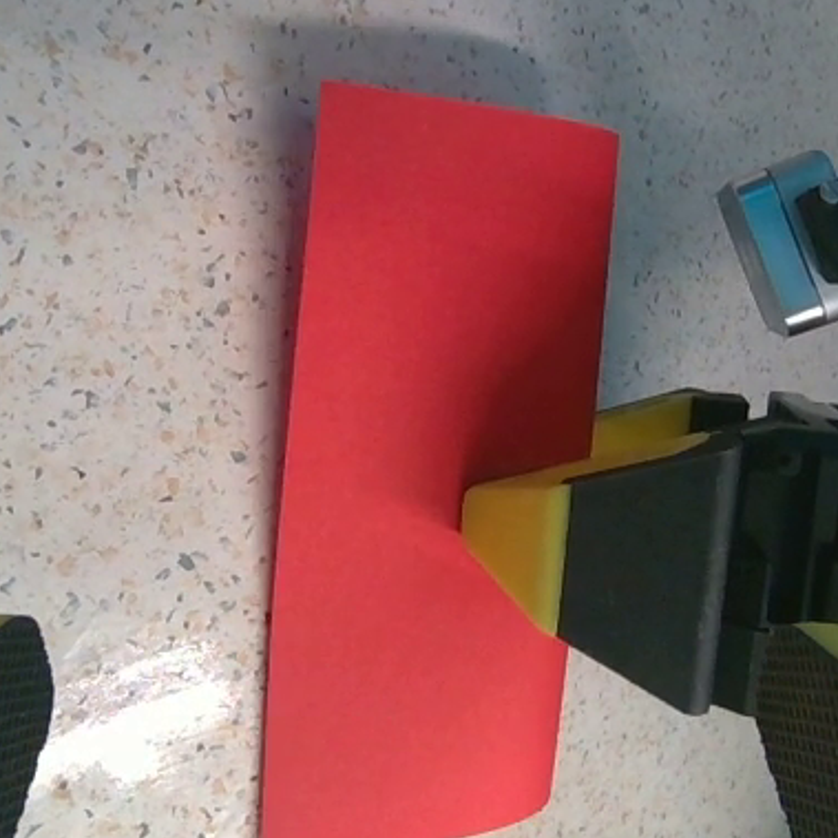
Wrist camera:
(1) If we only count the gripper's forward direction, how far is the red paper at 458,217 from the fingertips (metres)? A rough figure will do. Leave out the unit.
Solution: 0.14
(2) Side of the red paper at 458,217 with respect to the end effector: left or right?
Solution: right
